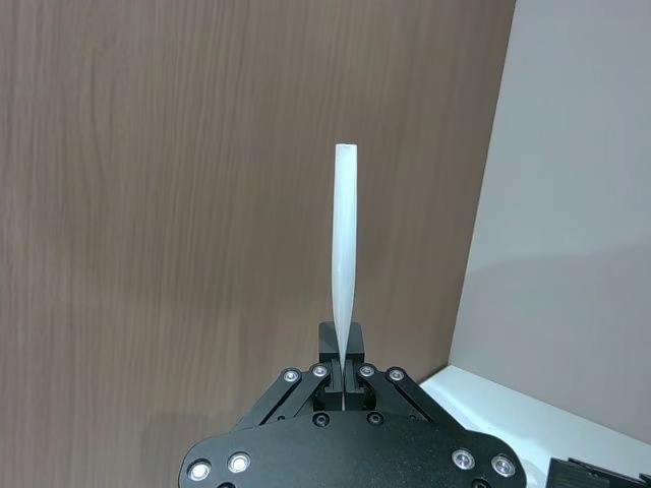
Question: Determine whether the surface at [228, 156] or the surface at [448, 352] is closer to the camera.
Answer: The surface at [228, 156]

Question: Which is the far one, the surface at [35, 312] or the surface at [304, 466]?
Answer: The surface at [35, 312]

Question: Is distance camera to the surface at [215, 151] smaller than 100 mm?
Answer: No

Question: What depth does the camera see the surface at [223, 99] at in millimeters? Roughly is fine.
Answer: 282 mm

Question: The surface at [223, 99] and the surface at [228, 156]: distance in millimeters? Roughly is fine.
Answer: 40 mm

Question: Where along the depth axis is the surface at [49, 279], counting from the camera in millimeters? Roughly is fine.
Answer: 226 mm

